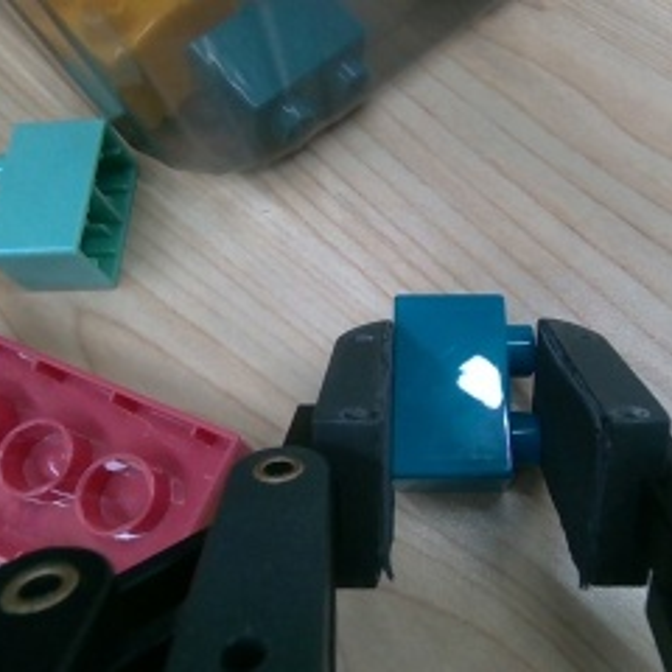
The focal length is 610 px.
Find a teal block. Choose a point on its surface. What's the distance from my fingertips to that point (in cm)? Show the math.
Where the fingertips would meet: at (463, 371), depth ~ 11.2 cm
Teal block: at (51, 233), depth ~ 11.3 cm
Ahead = object depth - fingertip depth = 11.3 - 11.2 = 0.1 cm
Right of the fingertips ~ -7.7 cm
Down from the fingertips ~ -2.6 cm
Distance = sqrt(ahead**2 + right**2 + down**2) = sqrt(0.1**2 + (-7.7)**2 + (-2.6)**2) = 8.1 cm
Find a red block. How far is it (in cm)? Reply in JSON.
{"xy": [4, 446], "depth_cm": 10.0}
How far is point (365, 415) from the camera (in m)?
0.070
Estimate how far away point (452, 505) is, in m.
0.107
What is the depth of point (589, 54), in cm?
14.4
